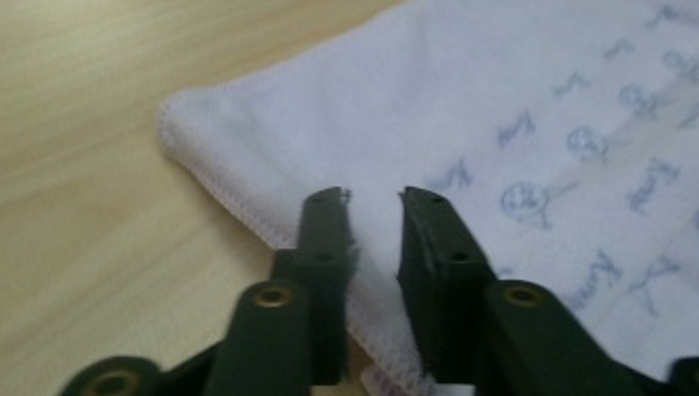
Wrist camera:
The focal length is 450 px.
What's the difference between how far the stitched hem at pixel 233,198 is and how far the point at 370,345 is from the camera, in millimetres? A rough figure will do.

25 mm

What's the difference between how far the point at 15,202 is and how far the point at 525,307 is from the camera, in millimetres? A rough figure will do.

61 mm

What's the difference between how far the point at 30,332 is and how far the point at 542,330 is from the camera, in millimetres? A rough figure will do.

50 mm

For the point at 175,392 and the point at 633,94, which is farther from the camera?

The point at 633,94

Please determine how far apart the stitched hem at pixel 233,198 and the point at 542,330 are. Answer in millimetres. A rough figure will do.

86 mm

